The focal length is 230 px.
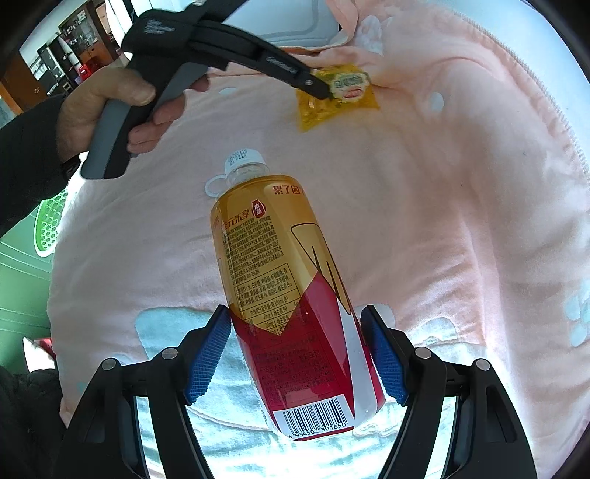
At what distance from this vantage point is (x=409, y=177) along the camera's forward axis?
18.5 centimetres

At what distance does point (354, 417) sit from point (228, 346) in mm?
108

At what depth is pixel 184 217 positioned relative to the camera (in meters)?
0.18

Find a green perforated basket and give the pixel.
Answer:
(50, 220)

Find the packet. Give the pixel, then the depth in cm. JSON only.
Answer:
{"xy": [335, 99], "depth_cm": 19.1}

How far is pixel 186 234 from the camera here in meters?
0.18

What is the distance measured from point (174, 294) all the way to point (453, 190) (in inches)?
10.60

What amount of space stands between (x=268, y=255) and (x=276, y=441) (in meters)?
0.15

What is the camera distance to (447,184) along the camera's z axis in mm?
179

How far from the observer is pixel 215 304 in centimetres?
16.1

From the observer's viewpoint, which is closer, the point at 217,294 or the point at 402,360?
the point at 402,360

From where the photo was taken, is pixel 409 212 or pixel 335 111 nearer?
pixel 409 212

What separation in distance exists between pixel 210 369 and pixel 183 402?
0.03 m

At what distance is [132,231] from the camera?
0.18 m

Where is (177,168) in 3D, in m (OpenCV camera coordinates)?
(-0.119, -0.084, 0.198)

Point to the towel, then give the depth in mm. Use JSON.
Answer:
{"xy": [442, 206], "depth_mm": 176}

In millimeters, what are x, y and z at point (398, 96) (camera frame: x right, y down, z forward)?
(129, -193, 213)

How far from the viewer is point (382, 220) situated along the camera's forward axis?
174 mm

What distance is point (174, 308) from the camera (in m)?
0.16

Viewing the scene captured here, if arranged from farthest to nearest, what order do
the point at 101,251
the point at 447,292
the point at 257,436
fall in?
the point at 101,251
the point at 447,292
the point at 257,436
